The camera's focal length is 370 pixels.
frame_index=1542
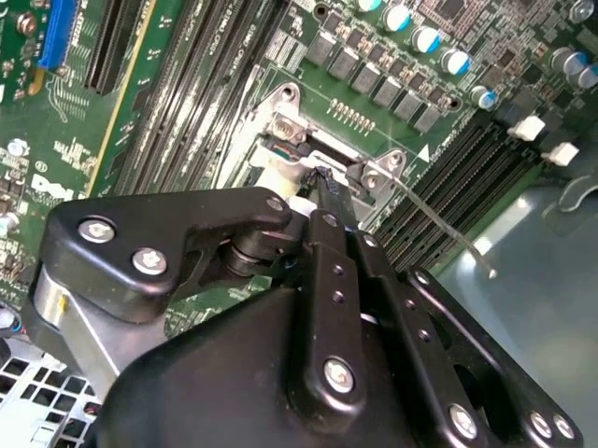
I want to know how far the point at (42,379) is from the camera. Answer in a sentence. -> That's 10.0 inches.
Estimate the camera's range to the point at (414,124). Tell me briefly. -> Around 6.0 inches.
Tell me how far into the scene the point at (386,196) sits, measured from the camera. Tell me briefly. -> Around 7.0 inches.
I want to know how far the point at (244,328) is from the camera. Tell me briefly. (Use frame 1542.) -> Close to 2.9 inches.
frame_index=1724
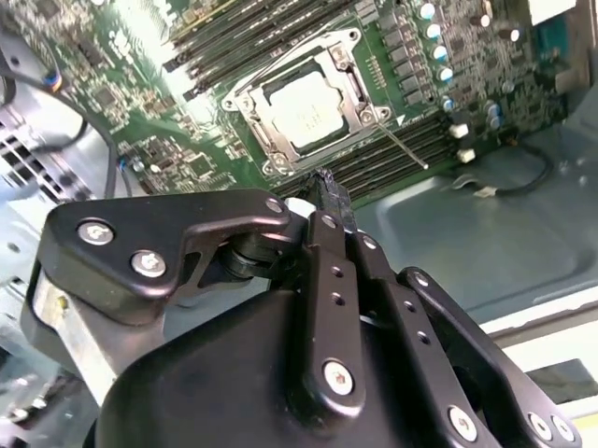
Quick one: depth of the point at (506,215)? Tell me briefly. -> Looks like 8.8 inches.
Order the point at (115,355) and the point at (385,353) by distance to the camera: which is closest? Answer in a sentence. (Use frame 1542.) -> The point at (115,355) is the nearer one.
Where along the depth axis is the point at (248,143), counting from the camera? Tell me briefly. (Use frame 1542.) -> Roughly 6.4 inches from the viewpoint.
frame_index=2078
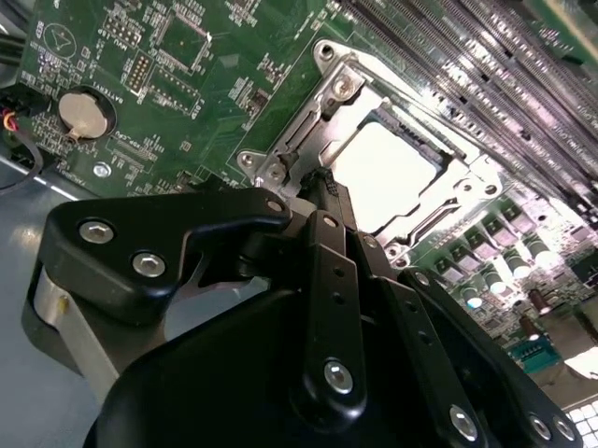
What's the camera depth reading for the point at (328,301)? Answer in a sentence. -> I'd say 3.2 inches.
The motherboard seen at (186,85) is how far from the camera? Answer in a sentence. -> The camera is 5.9 inches from the motherboard seen at (186,85).
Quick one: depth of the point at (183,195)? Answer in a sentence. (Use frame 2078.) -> It's about 3.9 inches away.
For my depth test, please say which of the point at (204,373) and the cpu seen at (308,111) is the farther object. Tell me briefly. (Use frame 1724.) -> Farther: the cpu seen at (308,111)
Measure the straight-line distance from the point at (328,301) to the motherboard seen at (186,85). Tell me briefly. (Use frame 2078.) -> Approximately 4.4 inches.
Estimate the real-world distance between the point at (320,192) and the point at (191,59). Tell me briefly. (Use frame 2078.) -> Estimated: 2.8 inches.
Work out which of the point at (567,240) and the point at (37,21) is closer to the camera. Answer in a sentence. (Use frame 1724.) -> The point at (567,240) sits closer.
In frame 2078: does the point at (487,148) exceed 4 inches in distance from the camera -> Yes
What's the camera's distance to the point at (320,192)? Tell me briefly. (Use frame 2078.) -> 5.7 inches.
